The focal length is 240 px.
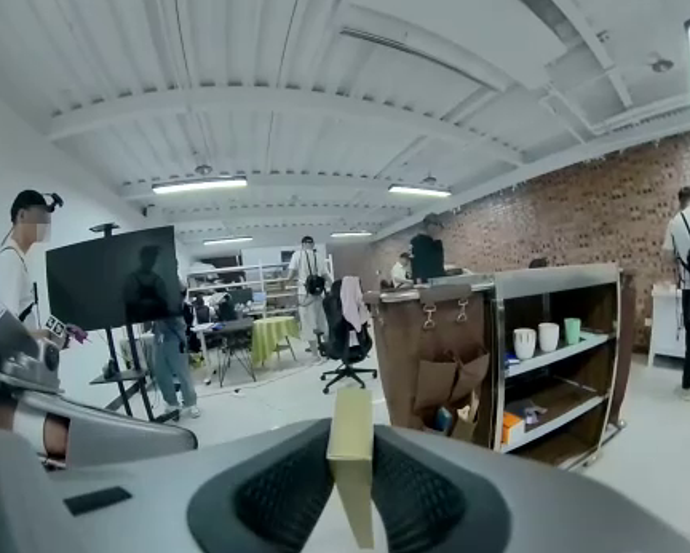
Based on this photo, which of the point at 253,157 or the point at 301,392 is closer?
the point at 301,392

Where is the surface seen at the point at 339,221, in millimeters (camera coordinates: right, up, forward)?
(-124, 1206, 5237)

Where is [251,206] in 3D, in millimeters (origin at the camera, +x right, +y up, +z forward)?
(-1852, 1405, 4614)

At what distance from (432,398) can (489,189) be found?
4167 millimetres

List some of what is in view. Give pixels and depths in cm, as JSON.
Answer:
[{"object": "cart", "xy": [478, 363], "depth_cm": 56.2}]

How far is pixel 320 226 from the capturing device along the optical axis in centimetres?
524.6

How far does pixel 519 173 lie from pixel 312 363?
4197mm

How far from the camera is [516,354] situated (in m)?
0.673

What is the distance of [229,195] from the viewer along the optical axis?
13.322 ft

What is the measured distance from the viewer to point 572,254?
7.735 ft

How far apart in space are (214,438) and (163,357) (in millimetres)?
954

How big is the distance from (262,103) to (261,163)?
4.837 feet

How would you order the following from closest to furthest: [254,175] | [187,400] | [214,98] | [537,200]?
[214,98], [187,400], [537,200], [254,175]

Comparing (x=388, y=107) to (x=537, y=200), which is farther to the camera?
(x=537, y=200)

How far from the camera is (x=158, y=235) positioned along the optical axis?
5.254 ft

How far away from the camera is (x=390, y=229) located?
5.297m

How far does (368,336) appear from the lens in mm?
2333

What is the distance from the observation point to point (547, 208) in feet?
8.832
